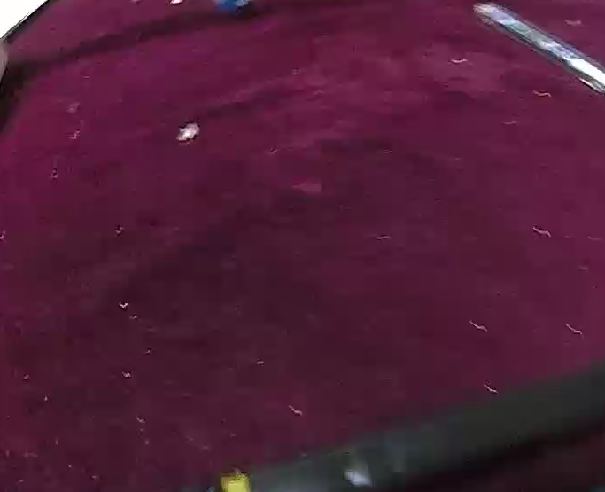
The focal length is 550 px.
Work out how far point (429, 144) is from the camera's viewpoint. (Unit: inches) 7.2 inches
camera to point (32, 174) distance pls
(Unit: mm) 188 millimetres
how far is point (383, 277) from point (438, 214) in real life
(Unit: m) 0.030 metres
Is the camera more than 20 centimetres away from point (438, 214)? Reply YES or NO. NO
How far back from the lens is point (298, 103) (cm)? 19.9 centimetres
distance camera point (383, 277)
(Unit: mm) 149 millimetres
